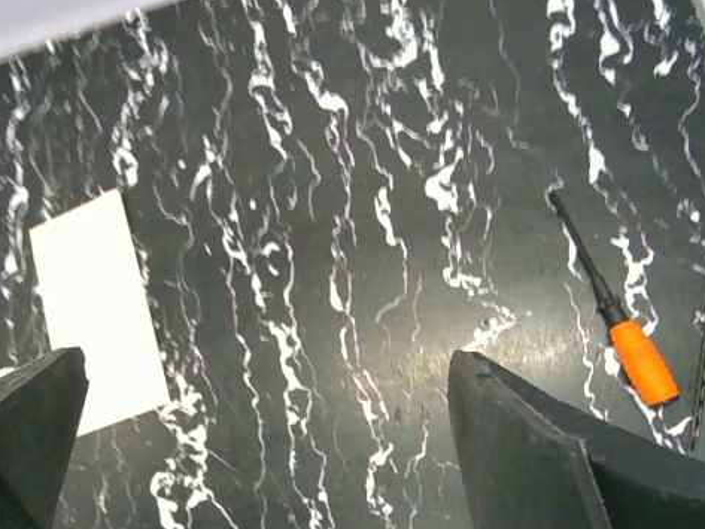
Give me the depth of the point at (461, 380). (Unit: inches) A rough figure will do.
6in
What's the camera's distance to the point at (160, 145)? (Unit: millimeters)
644mm
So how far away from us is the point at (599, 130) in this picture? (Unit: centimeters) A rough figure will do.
56cm
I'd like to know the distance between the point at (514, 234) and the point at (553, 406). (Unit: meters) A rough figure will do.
0.46m
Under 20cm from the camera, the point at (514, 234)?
nope
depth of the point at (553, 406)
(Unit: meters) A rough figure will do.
0.11m
